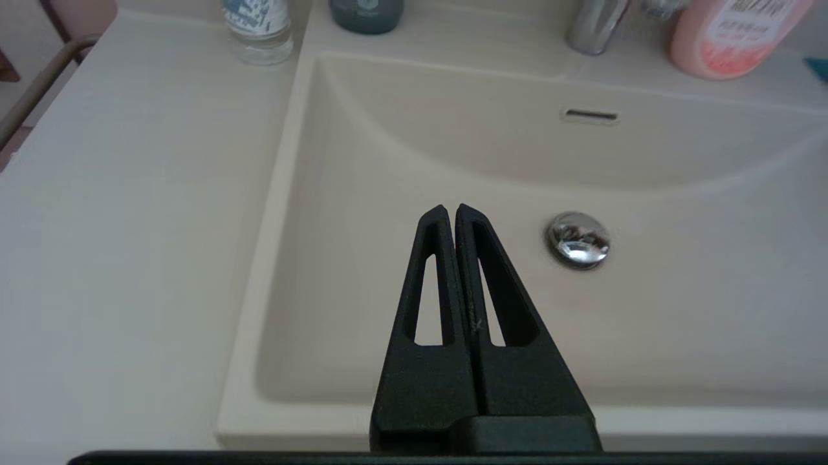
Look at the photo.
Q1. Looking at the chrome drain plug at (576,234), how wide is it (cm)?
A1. The chrome drain plug at (576,234): about 6.9 centimeters.

